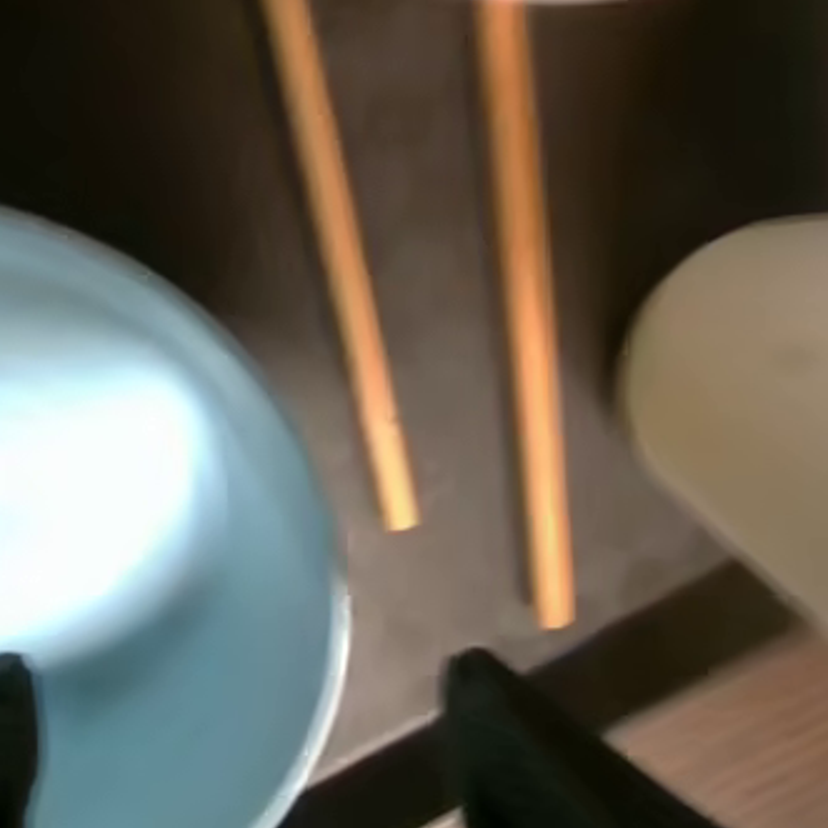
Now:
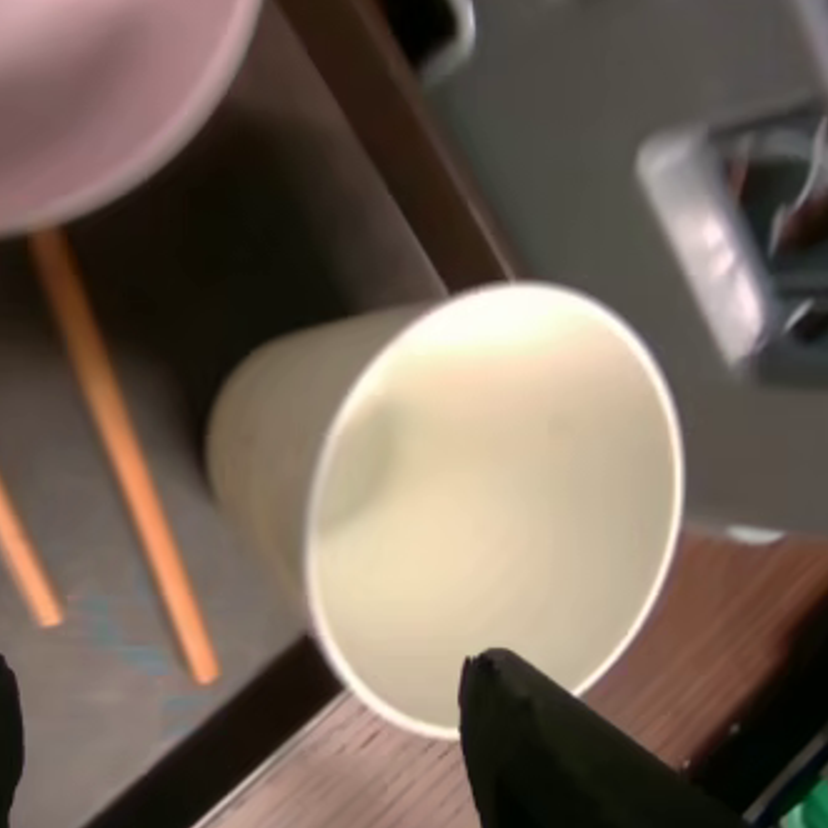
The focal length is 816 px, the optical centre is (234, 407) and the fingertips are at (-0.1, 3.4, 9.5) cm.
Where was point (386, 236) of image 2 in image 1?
out of view
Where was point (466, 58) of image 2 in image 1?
out of view
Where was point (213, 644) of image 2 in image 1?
[575, 586]
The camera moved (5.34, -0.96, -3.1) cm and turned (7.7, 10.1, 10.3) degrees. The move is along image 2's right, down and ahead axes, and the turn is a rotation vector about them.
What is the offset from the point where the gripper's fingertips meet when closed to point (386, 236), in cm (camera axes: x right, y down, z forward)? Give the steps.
Match in image 1: out of view, so can't triangulate
Depth ≈ 21.2 cm
Right of the camera = (x - centre x) · depth / focal length = (386 - 234) · 21.2 / 816 = 3.9 cm
Down from the camera = (y - centre y) · depth / focal length = (236 - 407) · 21.2 / 816 = -4.4 cm
From the fingertips = (right, down, depth) - fingertips = (3.9, -4.4, 21.2) - (-0.1, 3.4, 9.5) = (4.0, -7.8, 11.7) cm
Would the fingertips close on that exact spot? no
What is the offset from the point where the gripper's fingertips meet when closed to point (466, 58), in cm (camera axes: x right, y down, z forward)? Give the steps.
Match in image 1: out of view, so can't triangulate
Depth ≈ 18.5 cm
Right of the camera = (x - centre x) · depth / focal length = (466 - 234) · 18.5 / 816 = 5.3 cm
Down from the camera = (y - centre y) · depth / focal length = (58 - 407) · 18.5 / 816 = -7.9 cm
From the fingertips = (right, down, depth) - fingertips = (5.3, -7.9, 18.5) - (-0.1, 3.4, 9.5) = (5.4, -11.3, 9.0) cm
Would the fingertips close on that exact spot? no
